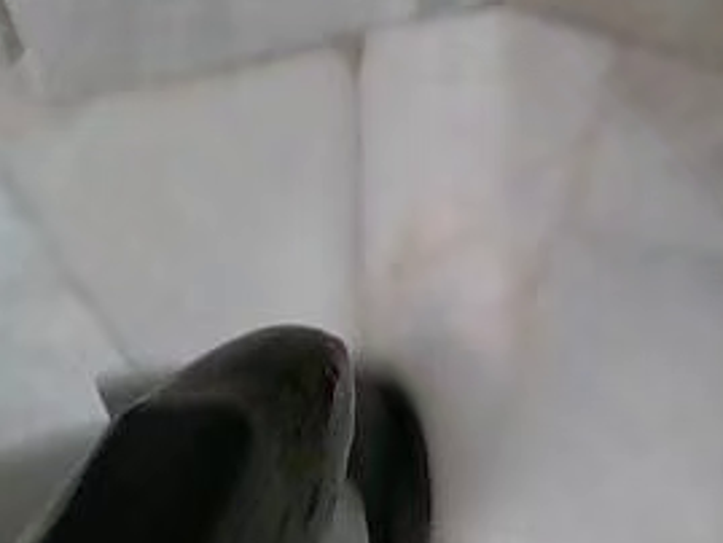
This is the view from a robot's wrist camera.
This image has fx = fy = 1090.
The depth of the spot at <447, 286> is 656 mm.
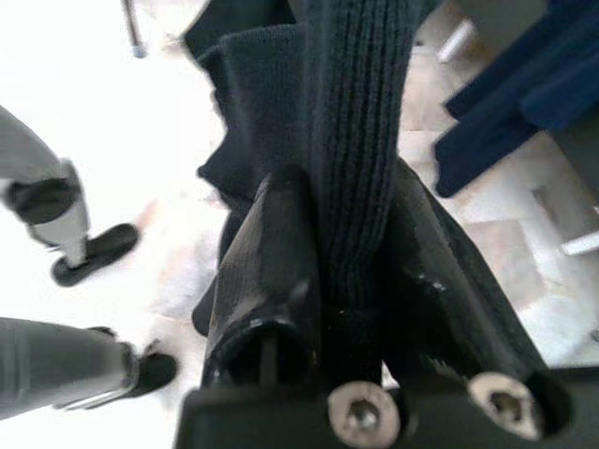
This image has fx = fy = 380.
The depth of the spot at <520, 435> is 56 mm.
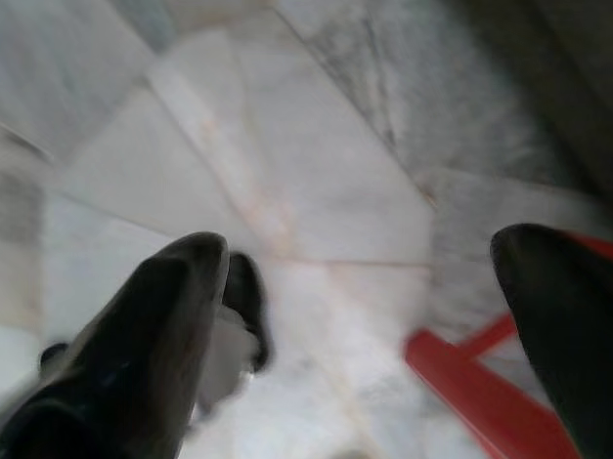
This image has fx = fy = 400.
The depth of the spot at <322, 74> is 640 mm.
